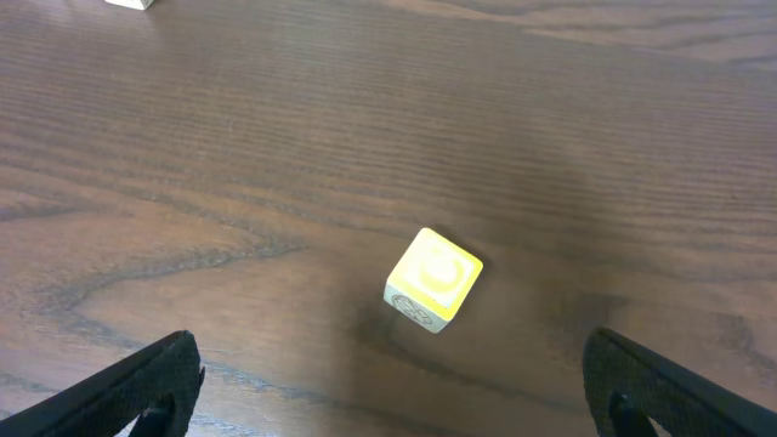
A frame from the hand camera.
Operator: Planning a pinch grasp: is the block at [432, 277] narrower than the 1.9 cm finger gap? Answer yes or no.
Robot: no
